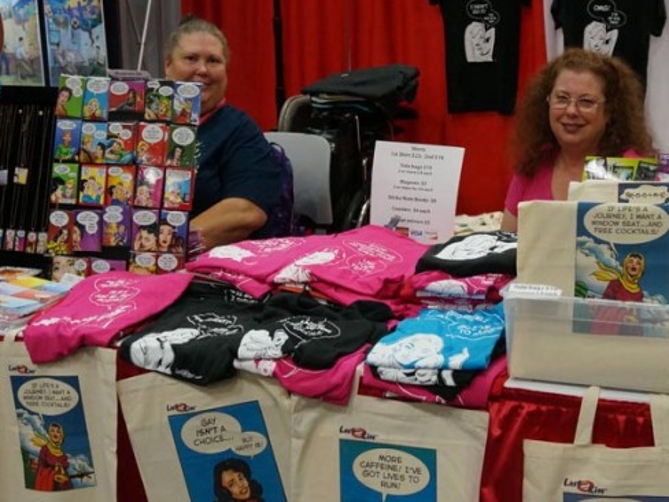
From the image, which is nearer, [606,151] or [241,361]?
[241,361]

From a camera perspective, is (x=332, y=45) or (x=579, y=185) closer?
(x=579, y=185)

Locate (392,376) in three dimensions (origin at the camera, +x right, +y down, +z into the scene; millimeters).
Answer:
(101, 215, 1791)

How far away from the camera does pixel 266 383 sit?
1952 millimetres

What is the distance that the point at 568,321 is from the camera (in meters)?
1.71

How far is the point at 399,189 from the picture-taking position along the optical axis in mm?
2816

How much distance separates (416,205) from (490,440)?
1.14 meters

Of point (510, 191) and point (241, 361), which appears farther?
point (510, 191)

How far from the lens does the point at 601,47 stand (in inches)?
186

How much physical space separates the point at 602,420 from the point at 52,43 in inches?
172

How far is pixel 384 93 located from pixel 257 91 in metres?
1.22

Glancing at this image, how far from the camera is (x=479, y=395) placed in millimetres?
1751

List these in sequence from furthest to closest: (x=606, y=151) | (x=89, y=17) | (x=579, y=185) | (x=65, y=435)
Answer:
1. (x=89, y=17)
2. (x=606, y=151)
3. (x=65, y=435)
4. (x=579, y=185)

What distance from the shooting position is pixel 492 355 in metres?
1.82

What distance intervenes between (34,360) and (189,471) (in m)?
0.39

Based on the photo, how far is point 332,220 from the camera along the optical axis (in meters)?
4.09

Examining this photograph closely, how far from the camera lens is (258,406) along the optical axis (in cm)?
197

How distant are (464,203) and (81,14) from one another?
2150mm

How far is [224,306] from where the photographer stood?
7.12ft

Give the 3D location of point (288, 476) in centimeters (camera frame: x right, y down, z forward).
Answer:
(-8, 42, 198)

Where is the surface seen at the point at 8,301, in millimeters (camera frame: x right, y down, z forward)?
(-712, 108, 2340)

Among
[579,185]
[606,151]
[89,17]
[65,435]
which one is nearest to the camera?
[579,185]

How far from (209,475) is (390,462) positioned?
380 millimetres
